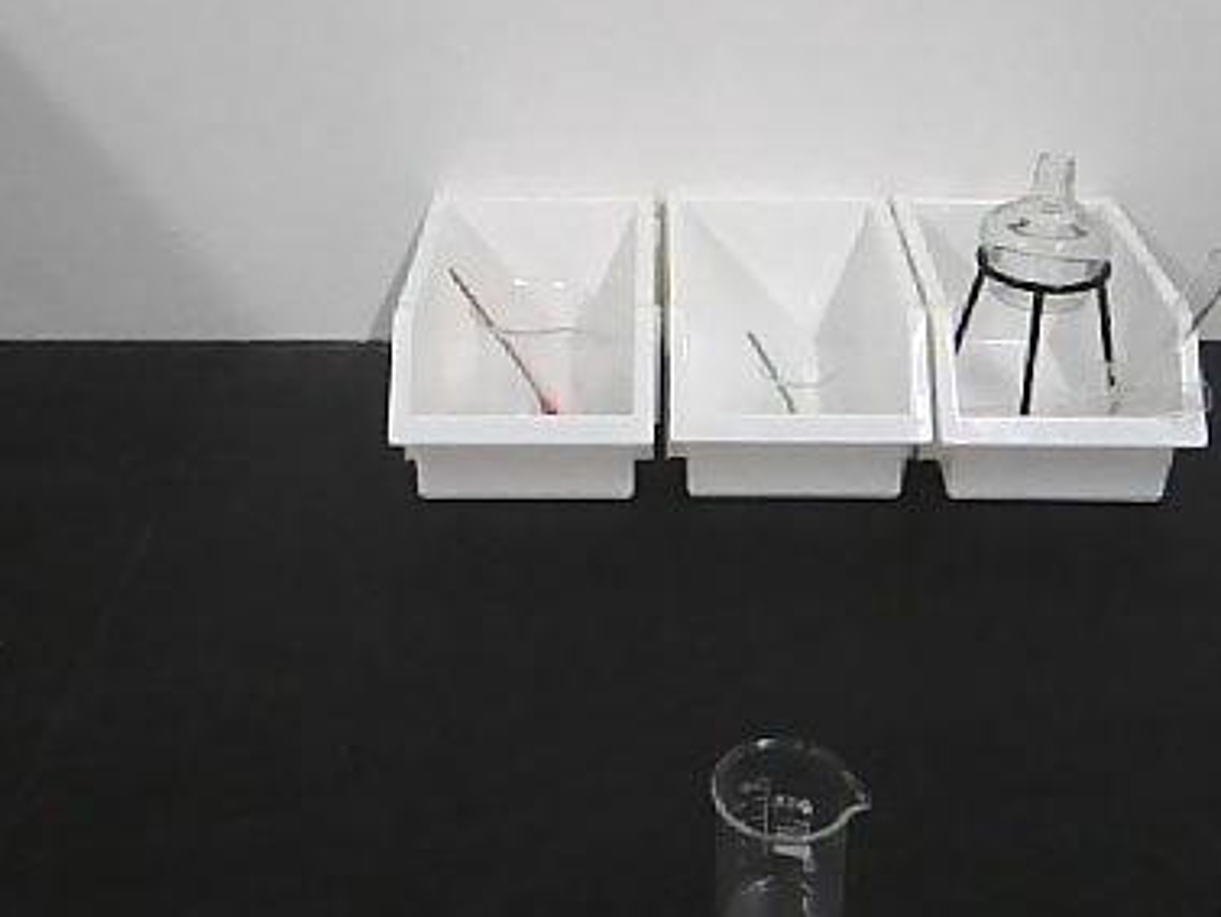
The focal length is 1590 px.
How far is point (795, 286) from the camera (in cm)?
112.1
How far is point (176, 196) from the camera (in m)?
1.099
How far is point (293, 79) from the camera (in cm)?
106.9
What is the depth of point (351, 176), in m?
1.100
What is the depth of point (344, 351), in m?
1.138
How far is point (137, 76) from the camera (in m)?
1.073
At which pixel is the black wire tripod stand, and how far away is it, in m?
(1086, 283), 1.047 m
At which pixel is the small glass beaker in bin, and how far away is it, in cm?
(532, 309), 111.7 cm
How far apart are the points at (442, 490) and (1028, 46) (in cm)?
48.3
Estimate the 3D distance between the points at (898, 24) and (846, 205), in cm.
12.9
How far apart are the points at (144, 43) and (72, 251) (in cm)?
16.7
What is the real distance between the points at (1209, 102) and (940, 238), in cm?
20.3
